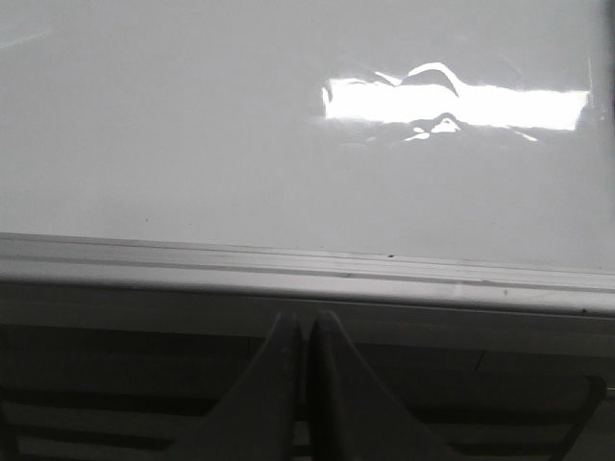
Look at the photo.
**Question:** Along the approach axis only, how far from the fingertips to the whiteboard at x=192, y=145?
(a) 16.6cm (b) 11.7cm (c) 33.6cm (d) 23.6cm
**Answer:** (b) 11.7cm

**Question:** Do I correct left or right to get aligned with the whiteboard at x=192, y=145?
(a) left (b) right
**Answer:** (a) left

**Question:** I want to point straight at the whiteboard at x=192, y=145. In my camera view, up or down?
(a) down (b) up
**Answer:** (b) up

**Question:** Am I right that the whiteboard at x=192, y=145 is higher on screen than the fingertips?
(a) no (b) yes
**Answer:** (b) yes

